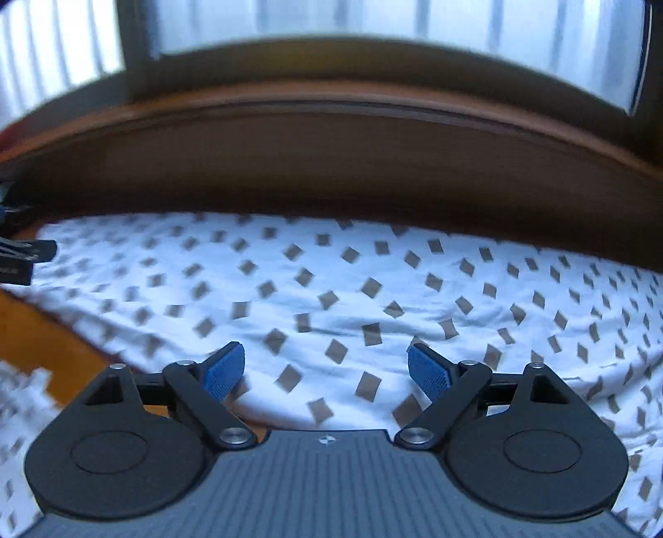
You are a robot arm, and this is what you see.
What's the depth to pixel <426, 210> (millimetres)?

252 millimetres

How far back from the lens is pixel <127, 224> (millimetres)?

243 millimetres

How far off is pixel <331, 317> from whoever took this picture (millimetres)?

173 millimetres

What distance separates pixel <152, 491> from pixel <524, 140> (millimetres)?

293 millimetres

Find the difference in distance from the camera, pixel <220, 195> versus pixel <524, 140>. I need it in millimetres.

69 millimetres

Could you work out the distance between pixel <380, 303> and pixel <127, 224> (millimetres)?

238 millimetres

